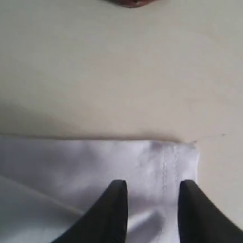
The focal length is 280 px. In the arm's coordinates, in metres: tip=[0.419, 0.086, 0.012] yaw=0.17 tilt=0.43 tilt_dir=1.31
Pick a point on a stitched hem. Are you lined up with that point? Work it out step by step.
Stitched hem: at (167, 162)
Spot straight below the gripper: (138, 183)
Gap right in the image ≈ 0.015 m
Gap up in the image ≈ 0.012 m
Image right, in the arm's axes = (cos(yaw), sin(yaw)) = (cos(0.17), sin(0.17)) = (0.986, 0.169)
Image up, in the arm's axes = (-sin(yaw), cos(yaw)) = (-0.169, 0.986)
Move = gap right × image right + gap up × image up = 0.015 × (0.986, 0.169) + 0.012 × (-0.169, 0.986) = (0.013, 0.014) m
Target = tip + move = (0.419, 0.086) + (0.013, 0.014) = (0.432, 0.100) m
Length of the move = √(0.013² + 0.014²) = 0.019 m
Lined up (within 0.02 m)? 0.019 < 0.02, so yes
